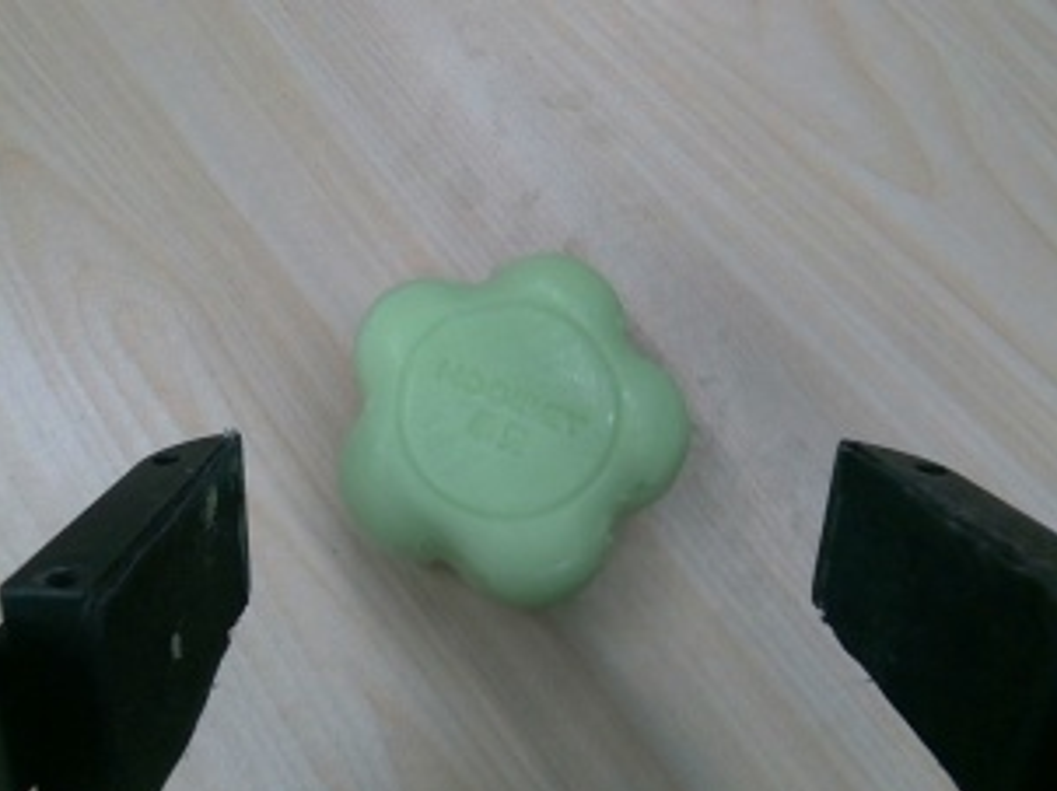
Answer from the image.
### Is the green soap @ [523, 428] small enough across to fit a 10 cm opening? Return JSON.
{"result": true}

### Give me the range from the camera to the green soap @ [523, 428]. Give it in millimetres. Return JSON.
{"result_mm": 131}

